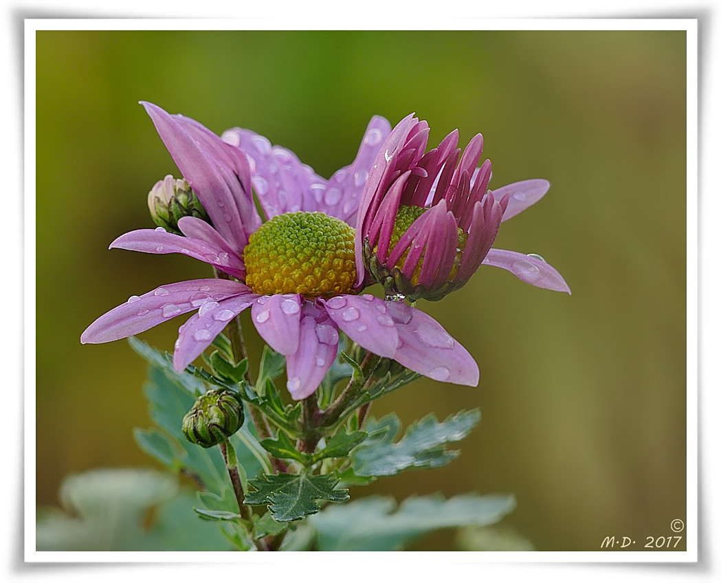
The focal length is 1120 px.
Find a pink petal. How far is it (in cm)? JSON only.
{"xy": [158, 308], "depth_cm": 15.0}
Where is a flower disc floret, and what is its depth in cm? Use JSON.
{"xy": [302, 256], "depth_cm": 15.6}
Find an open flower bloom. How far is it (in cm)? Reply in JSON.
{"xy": [277, 262], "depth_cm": 15.6}
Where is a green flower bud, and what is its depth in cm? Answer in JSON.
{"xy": [214, 418], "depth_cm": 15.6}
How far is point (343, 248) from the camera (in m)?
0.16
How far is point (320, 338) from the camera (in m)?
0.15
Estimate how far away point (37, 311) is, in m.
0.21
